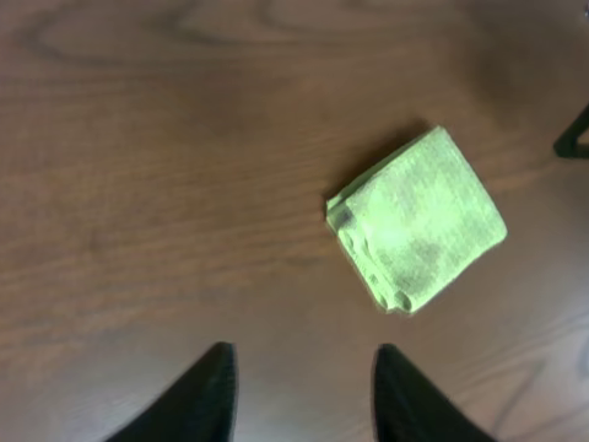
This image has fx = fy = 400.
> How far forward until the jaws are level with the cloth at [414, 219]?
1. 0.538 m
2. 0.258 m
2
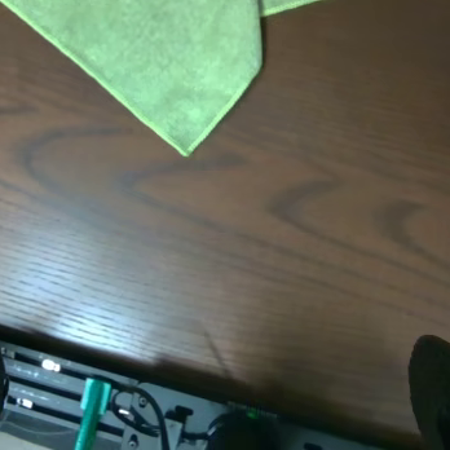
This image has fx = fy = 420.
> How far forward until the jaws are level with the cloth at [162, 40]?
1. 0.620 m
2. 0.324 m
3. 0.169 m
2
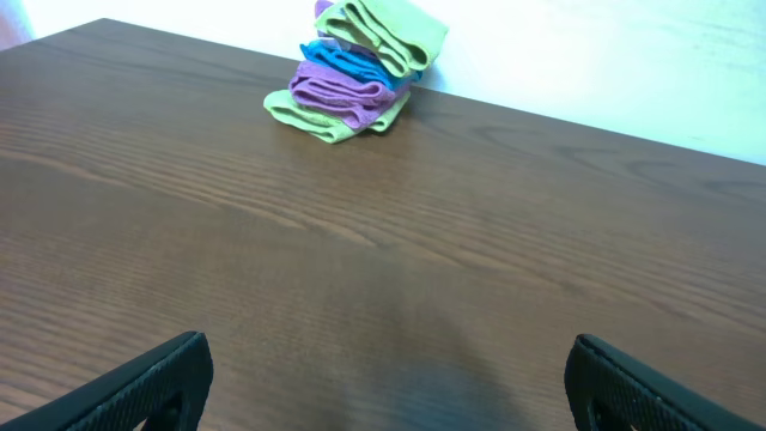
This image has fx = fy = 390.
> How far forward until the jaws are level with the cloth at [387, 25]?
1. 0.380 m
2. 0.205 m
1
